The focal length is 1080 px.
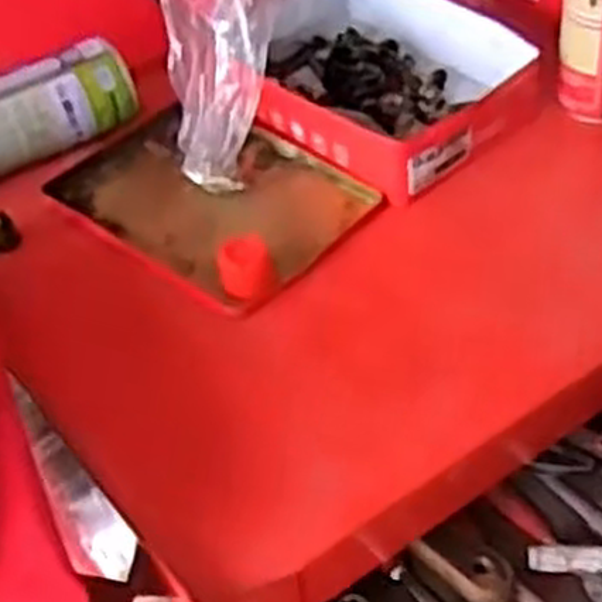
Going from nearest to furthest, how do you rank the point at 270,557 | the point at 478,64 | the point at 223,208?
the point at 270,557 → the point at 223,208 → the point at 478,64

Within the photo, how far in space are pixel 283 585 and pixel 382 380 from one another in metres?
0.144

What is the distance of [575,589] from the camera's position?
63.2cm

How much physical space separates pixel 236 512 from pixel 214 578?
1.50 inches

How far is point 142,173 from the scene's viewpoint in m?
0.823

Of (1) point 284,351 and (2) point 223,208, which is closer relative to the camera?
(1) point 284,351

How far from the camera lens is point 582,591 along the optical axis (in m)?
0.631

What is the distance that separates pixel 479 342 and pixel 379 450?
0.360ft

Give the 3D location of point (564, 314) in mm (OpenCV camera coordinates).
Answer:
(168, 8, 682)

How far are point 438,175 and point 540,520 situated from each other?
25.4cm

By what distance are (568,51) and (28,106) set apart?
0.391 metres

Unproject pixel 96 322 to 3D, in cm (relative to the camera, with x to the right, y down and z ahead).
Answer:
(-12.7, 1.4, 68.6)

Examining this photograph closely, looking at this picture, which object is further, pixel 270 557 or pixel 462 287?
pixel 462 287

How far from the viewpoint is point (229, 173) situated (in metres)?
0.793

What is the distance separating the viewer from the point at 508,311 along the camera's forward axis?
686 mm

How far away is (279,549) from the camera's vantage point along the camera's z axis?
0.557 m

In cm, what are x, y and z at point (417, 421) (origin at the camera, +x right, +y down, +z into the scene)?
(6.7, 6.9, 61.7)

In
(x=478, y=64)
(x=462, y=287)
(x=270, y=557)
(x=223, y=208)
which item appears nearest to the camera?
(x=270, y=557)

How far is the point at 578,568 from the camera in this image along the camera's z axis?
0.632 m

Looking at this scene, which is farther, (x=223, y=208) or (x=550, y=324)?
(x=223, y=208)

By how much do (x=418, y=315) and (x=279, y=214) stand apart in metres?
0.138

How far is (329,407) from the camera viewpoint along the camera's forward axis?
621 mm

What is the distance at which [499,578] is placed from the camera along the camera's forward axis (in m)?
0.629
